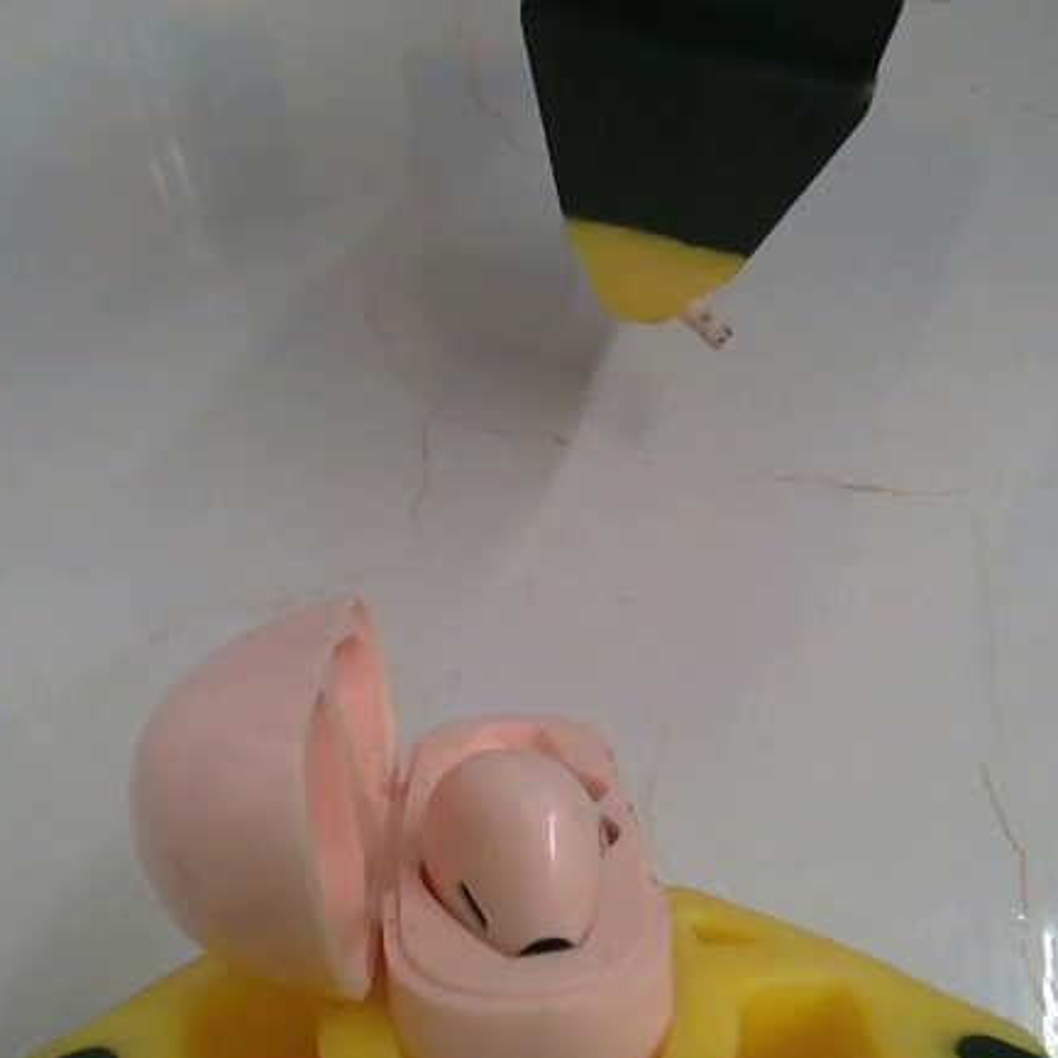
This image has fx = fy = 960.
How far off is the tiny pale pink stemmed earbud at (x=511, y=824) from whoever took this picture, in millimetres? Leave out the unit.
66
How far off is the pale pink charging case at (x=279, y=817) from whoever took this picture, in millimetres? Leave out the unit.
60
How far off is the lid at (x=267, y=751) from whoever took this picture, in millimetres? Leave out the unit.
62
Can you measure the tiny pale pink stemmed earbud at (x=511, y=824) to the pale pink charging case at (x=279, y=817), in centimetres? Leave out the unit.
1.6
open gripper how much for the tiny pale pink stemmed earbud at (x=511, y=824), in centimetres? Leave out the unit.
1.3
